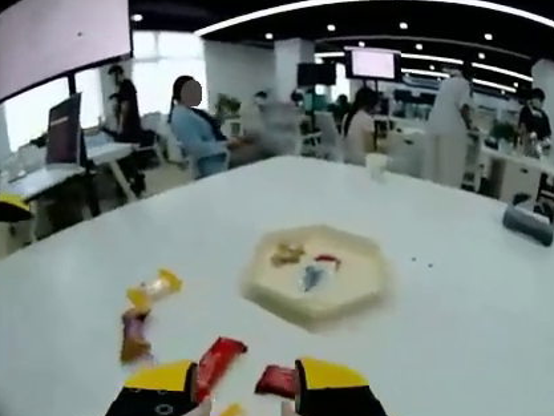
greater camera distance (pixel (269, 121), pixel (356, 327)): Pixel (269, 121).
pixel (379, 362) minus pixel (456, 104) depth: -1.5 m.
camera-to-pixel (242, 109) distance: 3.5 m.
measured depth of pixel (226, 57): 5.3 m.
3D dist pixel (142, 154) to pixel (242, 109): 1.7 m.
